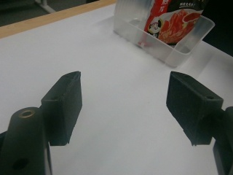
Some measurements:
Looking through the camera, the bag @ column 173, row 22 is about 15.4 in away.
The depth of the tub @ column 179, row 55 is 14.6 in.
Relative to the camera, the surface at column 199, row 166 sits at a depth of 10.2 in.
